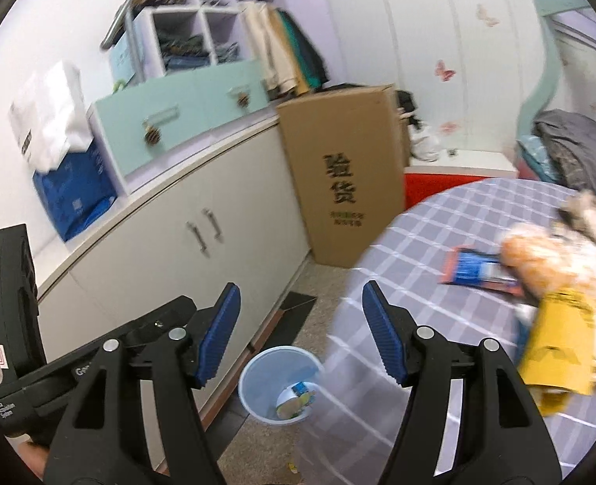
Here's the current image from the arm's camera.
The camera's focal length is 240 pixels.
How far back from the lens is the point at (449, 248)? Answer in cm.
23.0 cm from the camera.
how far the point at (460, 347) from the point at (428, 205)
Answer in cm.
approx 27.9 cm
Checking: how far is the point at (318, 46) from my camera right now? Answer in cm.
About 108.6 cm.
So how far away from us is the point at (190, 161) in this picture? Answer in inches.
Roughly 25.3 in from the viewpoint.
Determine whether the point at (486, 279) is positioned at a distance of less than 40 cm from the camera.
yep
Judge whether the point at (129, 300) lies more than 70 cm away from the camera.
nope
